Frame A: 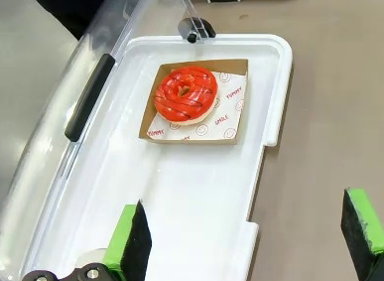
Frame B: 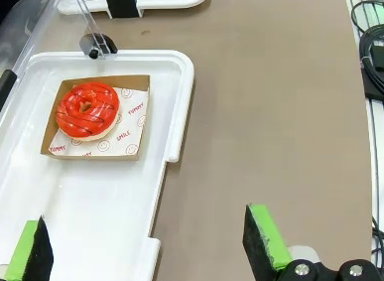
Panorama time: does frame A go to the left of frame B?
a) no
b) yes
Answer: b
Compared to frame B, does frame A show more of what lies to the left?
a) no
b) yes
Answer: b
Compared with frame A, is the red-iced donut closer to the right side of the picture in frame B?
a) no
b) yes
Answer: a
